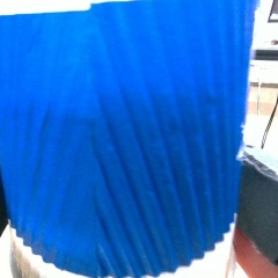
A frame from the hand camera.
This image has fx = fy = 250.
Out of the spot at (271,29) and the spot at (269,75), closest to the camera is the spot at (269,75).
The camera depth at the spot at (260,104) is 4.6 feet.
The distance between the camera and the spot at (260,111) comes out to 4.7 feet.
The straight-line distance between the spot at (260,111) and the spot at (271,29) is 1.7 feet.
In the real scene, the spot at (269,75) and the spot at (260,104) are separated by 0.5 feet, point to point.
